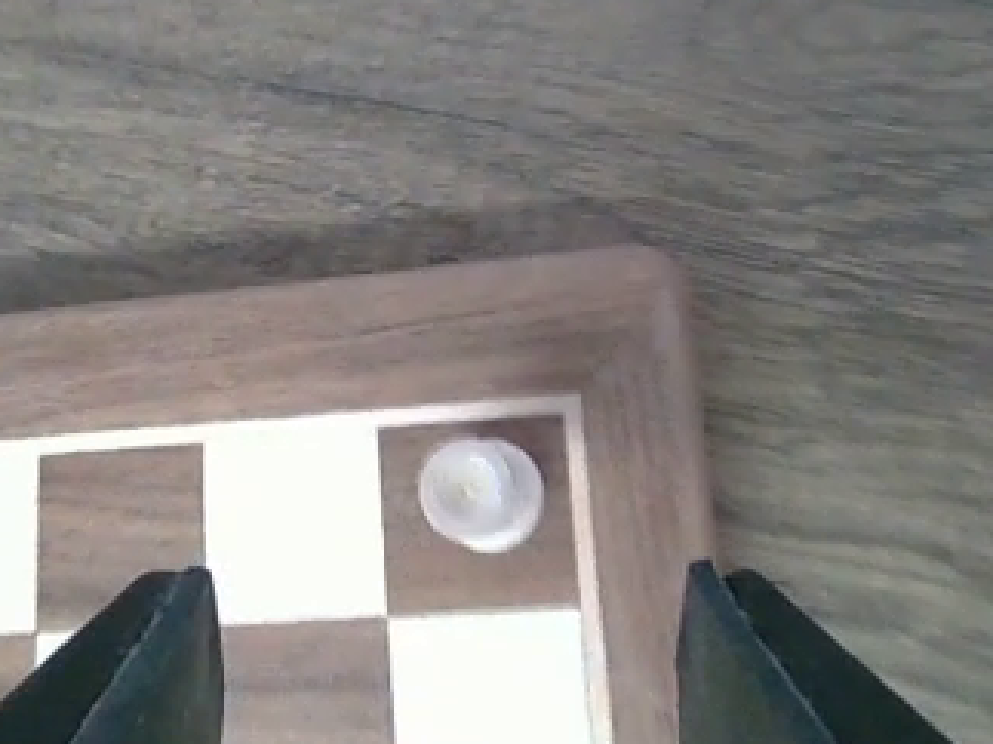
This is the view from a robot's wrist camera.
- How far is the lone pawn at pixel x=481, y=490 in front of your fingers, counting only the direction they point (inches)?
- about 2.4 inches
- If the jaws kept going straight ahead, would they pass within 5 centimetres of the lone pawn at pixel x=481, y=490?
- yes
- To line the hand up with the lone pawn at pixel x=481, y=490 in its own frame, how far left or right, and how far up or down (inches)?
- 0.2 inches to the right / 1.3 inches down
